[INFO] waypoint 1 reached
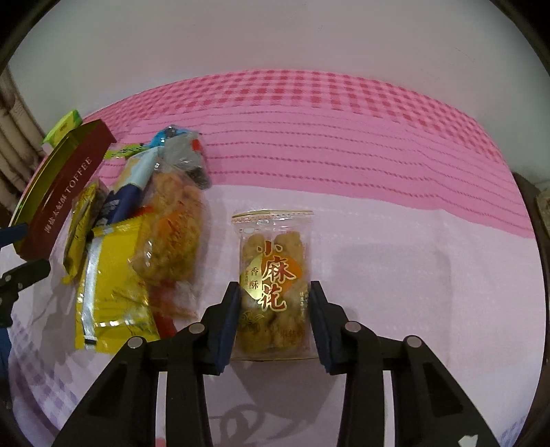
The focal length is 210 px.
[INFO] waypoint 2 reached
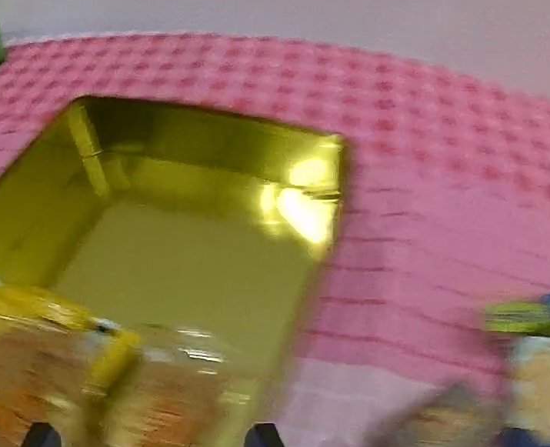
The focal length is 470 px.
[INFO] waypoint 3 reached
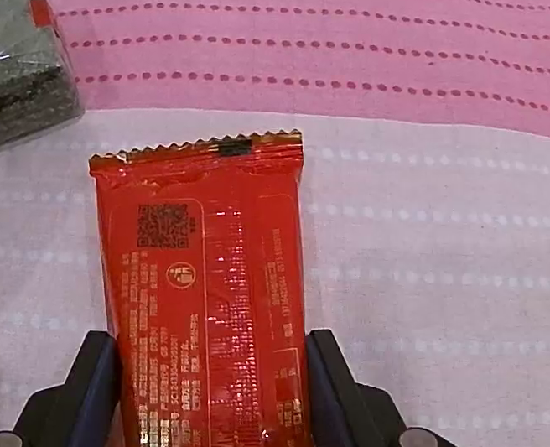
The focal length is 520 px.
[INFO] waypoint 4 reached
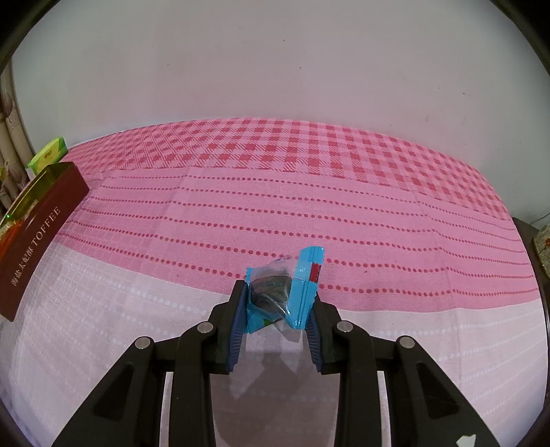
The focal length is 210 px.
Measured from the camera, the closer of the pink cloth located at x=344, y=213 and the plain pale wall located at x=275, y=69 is the pink cloth.
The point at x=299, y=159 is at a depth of 21.9 centimeters.
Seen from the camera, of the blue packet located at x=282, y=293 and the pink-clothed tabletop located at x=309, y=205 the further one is the pink-clothed tabletop.
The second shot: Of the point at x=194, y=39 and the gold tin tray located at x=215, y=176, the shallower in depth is the gold tin tray located at x=215, y=176.
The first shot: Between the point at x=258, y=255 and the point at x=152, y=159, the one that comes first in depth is the point at x=258, y=255.
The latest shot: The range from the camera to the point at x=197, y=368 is 5.5 centimeters.
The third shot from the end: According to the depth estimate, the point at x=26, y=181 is 24.1 centimeters from the camera.
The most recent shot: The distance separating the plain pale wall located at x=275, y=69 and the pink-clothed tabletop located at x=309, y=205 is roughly 22.6 centimeters.
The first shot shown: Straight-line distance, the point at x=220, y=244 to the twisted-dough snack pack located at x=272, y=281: 5.8 centimeters.
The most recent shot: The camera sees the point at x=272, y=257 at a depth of 14.3 centimeters.
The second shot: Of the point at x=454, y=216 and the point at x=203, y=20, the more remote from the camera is the point at x=203, y=20.
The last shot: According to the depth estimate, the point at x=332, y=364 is 6.4 centimeters from the camera.
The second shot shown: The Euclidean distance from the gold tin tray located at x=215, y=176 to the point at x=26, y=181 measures 11.1 centimeters.
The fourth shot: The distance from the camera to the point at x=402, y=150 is 24.8 centimeters.
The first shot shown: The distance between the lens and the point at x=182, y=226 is 11.7 centimeters.
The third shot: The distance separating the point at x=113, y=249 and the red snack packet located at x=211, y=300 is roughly 2.7 centimeters.
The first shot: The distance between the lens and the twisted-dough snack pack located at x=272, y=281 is 10.5 centimeters.
